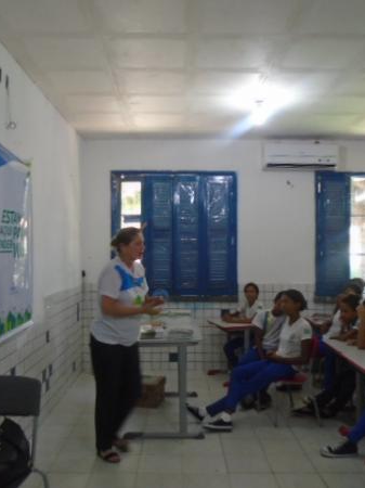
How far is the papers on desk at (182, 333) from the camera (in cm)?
381.2
